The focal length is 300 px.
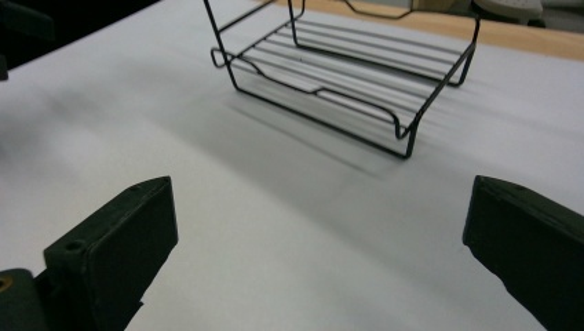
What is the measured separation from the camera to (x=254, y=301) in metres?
0.179

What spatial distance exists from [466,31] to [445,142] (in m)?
0.225

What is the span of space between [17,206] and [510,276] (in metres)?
0.350

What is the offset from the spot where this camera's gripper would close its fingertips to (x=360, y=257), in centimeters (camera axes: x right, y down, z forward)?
(3.4, 4.9, 7.5)

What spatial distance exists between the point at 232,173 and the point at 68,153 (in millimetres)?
184

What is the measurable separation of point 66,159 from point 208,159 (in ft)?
0.502

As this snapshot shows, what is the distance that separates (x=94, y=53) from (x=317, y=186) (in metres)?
0.440

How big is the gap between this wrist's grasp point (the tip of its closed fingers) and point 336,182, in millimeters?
119

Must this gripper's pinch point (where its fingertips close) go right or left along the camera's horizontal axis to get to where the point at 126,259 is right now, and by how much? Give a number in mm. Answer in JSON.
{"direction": "left", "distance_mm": 47}

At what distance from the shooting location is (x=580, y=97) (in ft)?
0.814

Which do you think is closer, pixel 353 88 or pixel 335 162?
pixel 335 162

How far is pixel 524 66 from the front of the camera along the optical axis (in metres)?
0.286

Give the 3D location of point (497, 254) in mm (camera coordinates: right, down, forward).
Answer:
(56, 24, 80)

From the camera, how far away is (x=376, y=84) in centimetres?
30.1

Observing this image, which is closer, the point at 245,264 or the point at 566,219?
the point at 566,219

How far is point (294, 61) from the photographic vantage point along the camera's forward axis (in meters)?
0.354

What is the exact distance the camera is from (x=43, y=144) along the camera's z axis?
1.044 feet

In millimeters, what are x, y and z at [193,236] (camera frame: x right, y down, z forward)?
(-70, 51, 215)

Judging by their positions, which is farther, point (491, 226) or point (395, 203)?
point (395, 203)

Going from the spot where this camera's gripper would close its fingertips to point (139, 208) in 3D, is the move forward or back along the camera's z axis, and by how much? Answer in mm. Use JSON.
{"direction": "back", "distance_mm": 40}

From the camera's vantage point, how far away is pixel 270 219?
215 millimetres

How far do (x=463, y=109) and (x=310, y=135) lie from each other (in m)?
0.135

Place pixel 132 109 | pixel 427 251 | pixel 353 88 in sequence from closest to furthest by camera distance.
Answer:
pixel 427 251, pixel 353 88, pixel 132 109

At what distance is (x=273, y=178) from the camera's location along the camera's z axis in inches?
9.46

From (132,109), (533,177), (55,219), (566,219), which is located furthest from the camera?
(132,109)

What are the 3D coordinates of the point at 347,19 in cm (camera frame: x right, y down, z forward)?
(7.8, -20.0, 40.7)

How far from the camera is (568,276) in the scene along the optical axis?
63 millimetres
